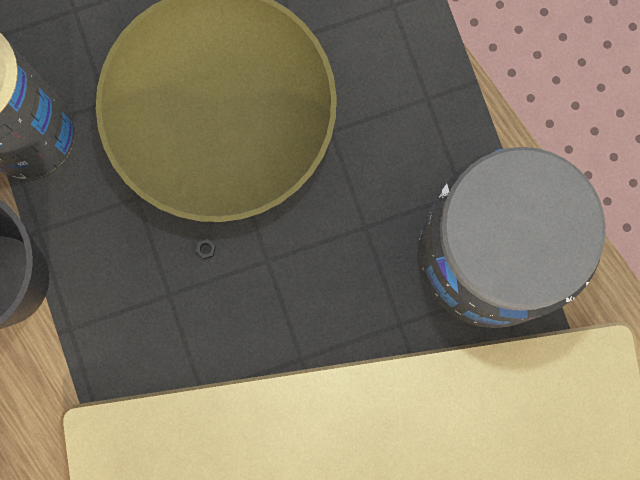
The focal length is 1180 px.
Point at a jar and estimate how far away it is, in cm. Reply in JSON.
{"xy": [511, 237], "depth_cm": 55.2}
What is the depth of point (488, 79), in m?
0.677
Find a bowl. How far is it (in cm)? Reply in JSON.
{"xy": [216, 106], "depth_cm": 67.1}
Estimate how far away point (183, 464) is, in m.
0.638
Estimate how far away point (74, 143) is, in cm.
67.2
